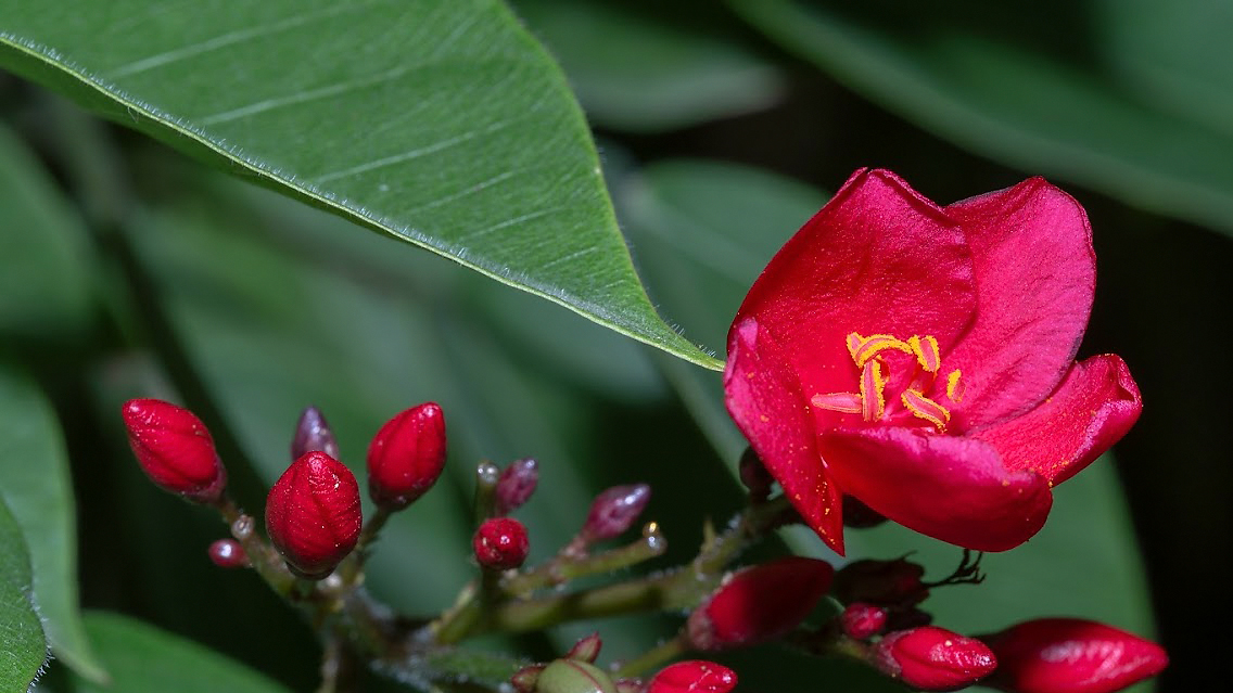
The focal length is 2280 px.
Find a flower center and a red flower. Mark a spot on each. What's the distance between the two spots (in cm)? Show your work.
Flower center: pixel (897, 382), depth ~ 14.6 cm
Red flower: pixel (928, 361), depth ~ 14.3 cm
Difference across the image ~ 0.2 cm
Depth difference = 14.6 - 14.3 = 0.3 cm
Distance = sqrt(difference across the image**2 + depth difference**2) = sqrt(0.2**2 + 0.3**2) = 0.4 cm
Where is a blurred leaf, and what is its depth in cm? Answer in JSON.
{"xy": [1024, 584], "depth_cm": 17.7}
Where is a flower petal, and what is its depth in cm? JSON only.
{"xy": [865, 280], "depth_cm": 14.0}
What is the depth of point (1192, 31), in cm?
21.9
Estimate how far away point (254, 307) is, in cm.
22.4
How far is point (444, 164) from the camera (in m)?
0.13
